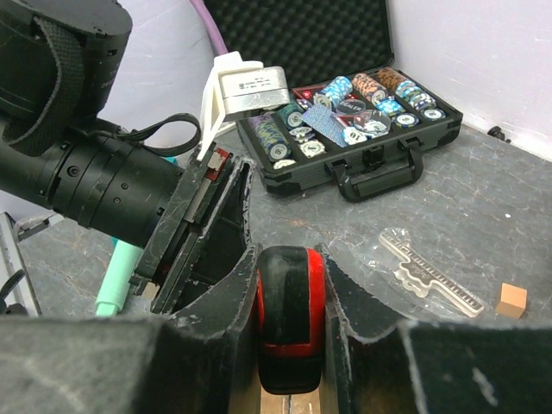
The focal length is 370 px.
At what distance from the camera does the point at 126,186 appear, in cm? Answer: 20.6 cm
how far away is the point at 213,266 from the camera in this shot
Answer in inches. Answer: 8.8 in
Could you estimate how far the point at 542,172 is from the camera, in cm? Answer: 54.1 cm
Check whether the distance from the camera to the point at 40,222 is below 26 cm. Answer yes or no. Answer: No
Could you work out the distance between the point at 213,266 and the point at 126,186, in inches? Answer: 2.6 in
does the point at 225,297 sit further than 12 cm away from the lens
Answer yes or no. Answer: No
